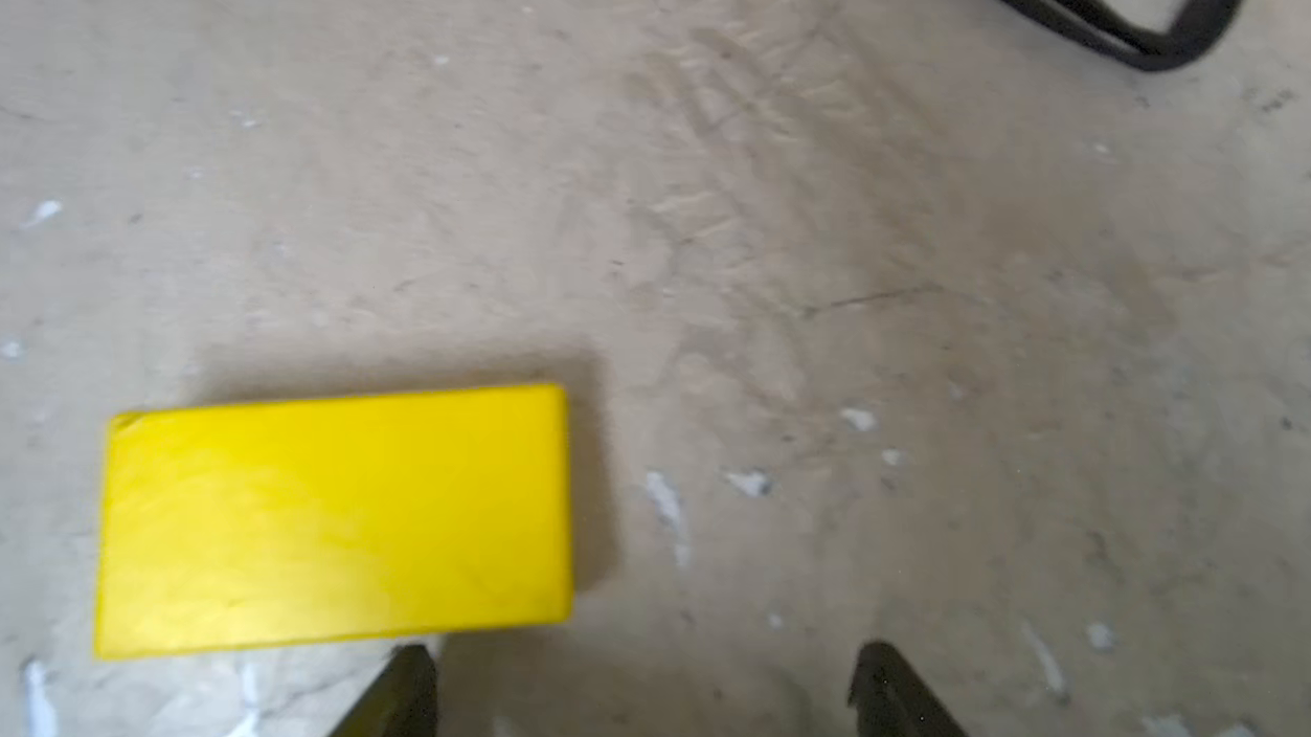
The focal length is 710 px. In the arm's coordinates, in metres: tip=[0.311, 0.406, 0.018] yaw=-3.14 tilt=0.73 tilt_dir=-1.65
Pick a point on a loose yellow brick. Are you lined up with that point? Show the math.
Loose yellow brick: pixel (339, 520)
Going straight down, the gripper lands at: (633, 677)
Offset right in the picture ≈ -0.038 m
Offset up in the picture ≈ 0.021 m
Picture right, in the arm's axes = (cos(yaw), sin(yaw)) = (cos(-3.14), sin(-3.14)) = (-1.000, -0.002)
Picture up, in the arm's axes = (-sin(yaw), cos(yaw)) = (0.002, -1.000)
Move = offset right × picture right + offset up × picture up = -0.038 × (-1.000, -0.002) + 0.021 × (0.002, -1.000) = (0.038, -0.021) m
Target = tip + move = (0.311, 0.406) + (0.038, -0.021) = (0.349, 0.385) m
Distance to move = √(0.038² + (-0.021)²) = 0.043 m
Lined up (within 0.02 m)? 0.043 ≥ 0.02, so no
